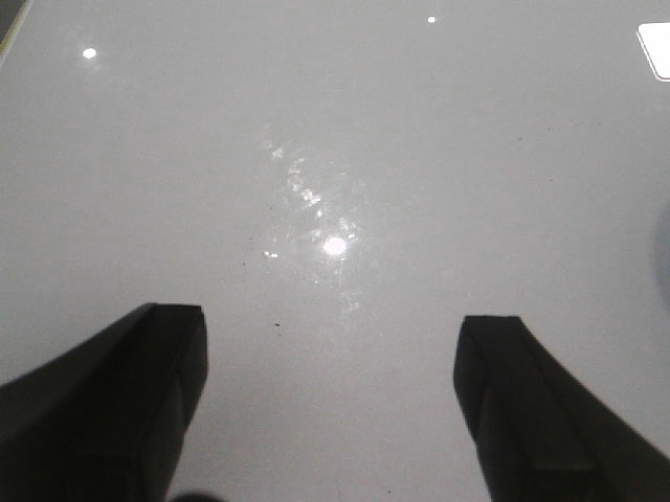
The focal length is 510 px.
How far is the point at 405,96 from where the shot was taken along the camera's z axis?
0.434 meters

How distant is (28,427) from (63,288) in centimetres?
32.7

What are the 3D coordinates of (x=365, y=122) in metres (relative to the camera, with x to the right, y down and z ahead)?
(0.025, -0.086, 0.421)

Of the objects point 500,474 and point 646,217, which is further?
point 646,217

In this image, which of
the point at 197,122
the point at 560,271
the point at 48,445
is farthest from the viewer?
the point at 197,122

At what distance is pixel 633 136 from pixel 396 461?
0.297m

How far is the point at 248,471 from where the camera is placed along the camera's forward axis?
28.7 centimetres

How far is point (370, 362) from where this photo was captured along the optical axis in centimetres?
31.4

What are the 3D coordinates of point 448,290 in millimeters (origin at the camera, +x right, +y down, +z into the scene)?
(74, 41, 336)

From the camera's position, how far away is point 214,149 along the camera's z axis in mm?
419

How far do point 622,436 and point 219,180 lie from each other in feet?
1.173

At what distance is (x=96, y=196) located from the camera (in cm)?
40.1

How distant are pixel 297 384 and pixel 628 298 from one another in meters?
0.213

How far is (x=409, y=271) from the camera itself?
34.5cm

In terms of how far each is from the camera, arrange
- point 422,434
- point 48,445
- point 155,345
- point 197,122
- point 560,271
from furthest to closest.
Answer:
point 197,122
point 560,271
point 422,434
point 155,345
point 48,445

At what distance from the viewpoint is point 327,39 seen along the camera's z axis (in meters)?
0.482

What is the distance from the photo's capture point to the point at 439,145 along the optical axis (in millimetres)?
402

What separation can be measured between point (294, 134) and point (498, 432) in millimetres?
358

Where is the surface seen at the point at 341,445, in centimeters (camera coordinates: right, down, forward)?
(0.3, 12.2, 29.0)

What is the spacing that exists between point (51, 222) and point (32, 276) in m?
0.046

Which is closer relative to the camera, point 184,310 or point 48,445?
point 48,445

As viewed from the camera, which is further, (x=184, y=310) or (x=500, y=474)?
(x=184, y=310)

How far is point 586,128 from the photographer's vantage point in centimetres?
40.0
